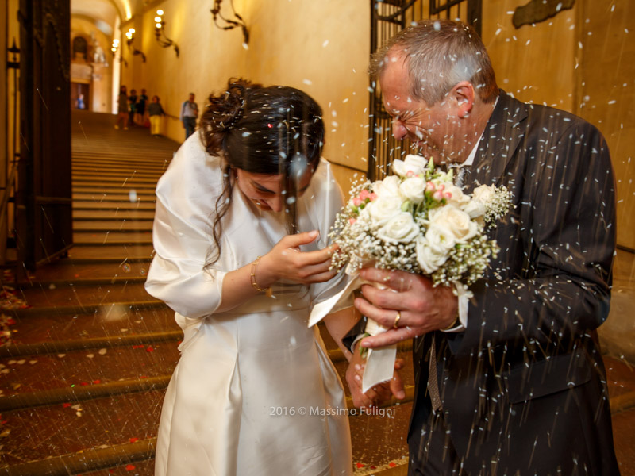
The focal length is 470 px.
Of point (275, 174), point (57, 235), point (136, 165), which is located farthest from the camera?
point (57, 235)

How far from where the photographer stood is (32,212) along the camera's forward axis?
427cm

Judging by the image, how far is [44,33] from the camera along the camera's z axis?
429 centimetres

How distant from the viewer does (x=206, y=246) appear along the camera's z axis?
129cm

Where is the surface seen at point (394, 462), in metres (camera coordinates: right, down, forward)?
(0.38, 1.12, 2.35)

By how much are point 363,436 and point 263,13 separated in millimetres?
2169

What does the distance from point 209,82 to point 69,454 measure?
5.73 ft

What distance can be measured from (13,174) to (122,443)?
275 centimetres

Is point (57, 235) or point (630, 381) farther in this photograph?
point (57, 235)

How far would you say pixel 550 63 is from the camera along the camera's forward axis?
2.71 metres

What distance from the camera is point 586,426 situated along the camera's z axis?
104 cm

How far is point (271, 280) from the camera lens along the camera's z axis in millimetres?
1195

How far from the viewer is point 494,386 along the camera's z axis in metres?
1.09

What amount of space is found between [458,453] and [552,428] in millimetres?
227

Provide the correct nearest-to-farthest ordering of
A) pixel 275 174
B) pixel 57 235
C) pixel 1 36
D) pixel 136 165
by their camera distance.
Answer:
pixel 275 174 < pixel 136 165 < pixel 1 36 < pixel 57 235

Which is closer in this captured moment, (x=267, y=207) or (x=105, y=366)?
(x=267, y=207)

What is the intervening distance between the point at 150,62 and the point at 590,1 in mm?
2486

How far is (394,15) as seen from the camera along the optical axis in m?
2.12

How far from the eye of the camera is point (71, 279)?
3.31 m

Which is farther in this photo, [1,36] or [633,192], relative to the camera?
[1,36]

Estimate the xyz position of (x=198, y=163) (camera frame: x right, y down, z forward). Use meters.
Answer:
(-0.32, -0.20, 1.28)

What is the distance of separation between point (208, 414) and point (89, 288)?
2200mm

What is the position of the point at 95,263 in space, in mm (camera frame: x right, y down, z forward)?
(-1512, 176, 3290)
